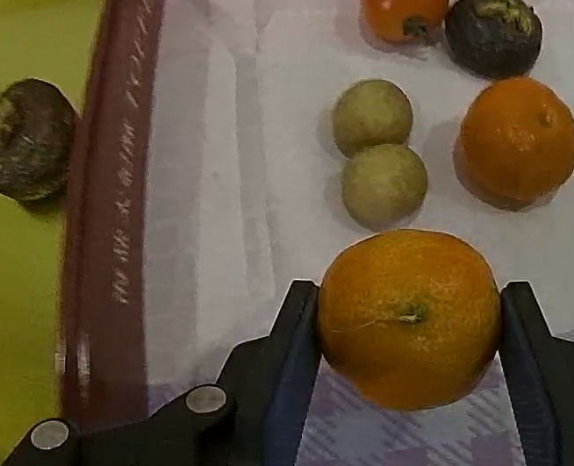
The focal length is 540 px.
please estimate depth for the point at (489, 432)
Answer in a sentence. Seen from the camera, the point at (489, 432) lies at a depth of 14.6 centimetres.
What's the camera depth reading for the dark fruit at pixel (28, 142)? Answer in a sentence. By my estimate, the dark fruit at pixel (28, 142) is 16.2 centimetres from the camera.
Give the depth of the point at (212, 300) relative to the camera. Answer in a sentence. Relative to the camera, the point at (212, 300) sits at a depth of 16.5 centimetres.
